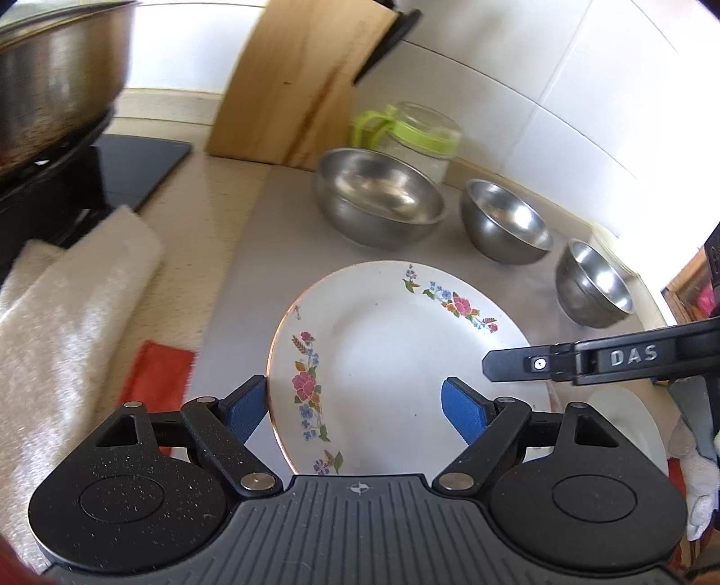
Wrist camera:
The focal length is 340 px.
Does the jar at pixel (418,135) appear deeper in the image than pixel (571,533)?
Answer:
Yes.
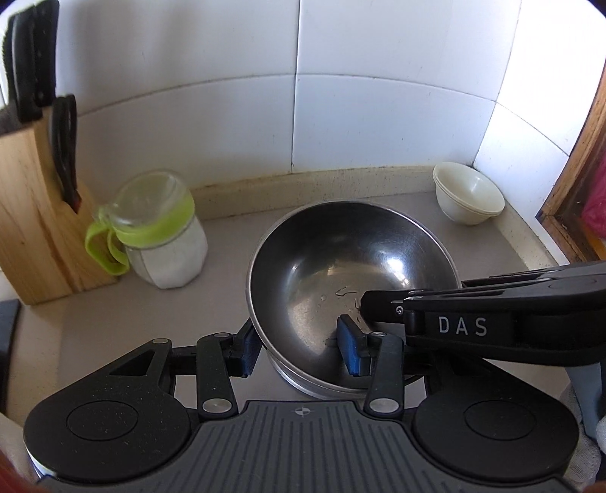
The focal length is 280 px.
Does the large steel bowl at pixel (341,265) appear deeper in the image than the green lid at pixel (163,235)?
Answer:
No.
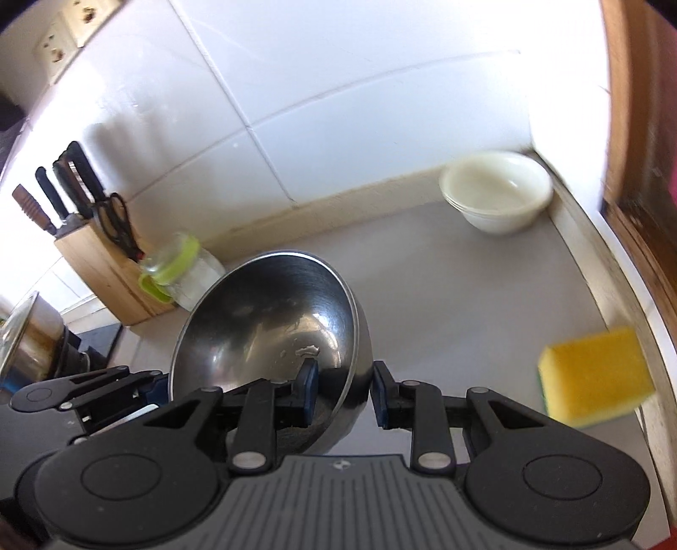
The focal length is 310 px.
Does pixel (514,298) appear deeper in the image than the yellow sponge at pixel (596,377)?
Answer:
Yes.
